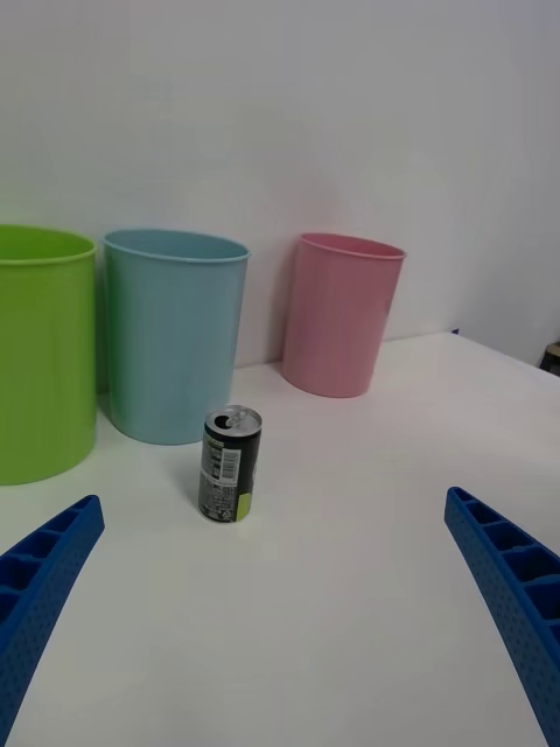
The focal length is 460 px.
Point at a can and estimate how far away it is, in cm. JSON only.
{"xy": [230, 445], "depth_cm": 40.0}
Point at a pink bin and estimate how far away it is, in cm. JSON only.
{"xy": [341, 301], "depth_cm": 64.7}
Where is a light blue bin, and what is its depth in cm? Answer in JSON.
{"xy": [174, 318], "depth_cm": 47.2}
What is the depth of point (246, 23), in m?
0.545
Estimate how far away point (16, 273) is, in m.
0.361
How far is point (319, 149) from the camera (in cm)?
67.0
